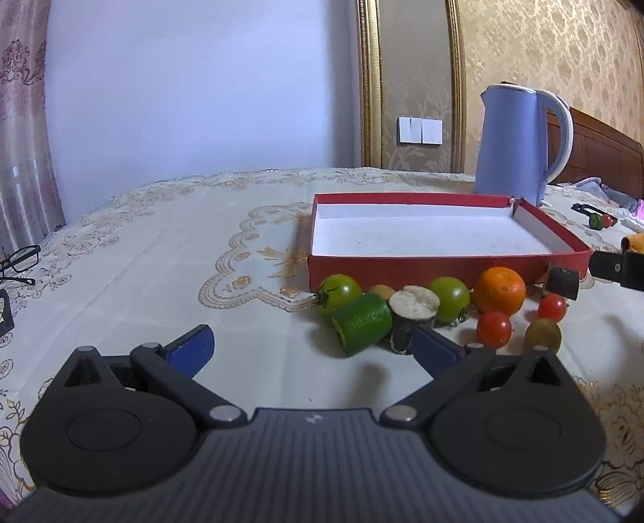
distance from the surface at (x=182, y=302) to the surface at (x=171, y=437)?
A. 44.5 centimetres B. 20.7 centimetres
B.
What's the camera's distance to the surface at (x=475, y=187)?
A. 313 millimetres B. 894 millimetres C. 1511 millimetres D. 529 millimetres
D.
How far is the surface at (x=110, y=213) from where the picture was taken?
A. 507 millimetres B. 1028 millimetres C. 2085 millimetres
A.
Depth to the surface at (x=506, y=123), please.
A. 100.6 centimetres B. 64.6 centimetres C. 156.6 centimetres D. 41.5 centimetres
D.
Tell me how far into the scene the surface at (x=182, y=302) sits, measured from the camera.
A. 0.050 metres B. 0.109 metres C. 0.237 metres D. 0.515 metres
C.
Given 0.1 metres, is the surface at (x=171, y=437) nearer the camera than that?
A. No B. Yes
B.
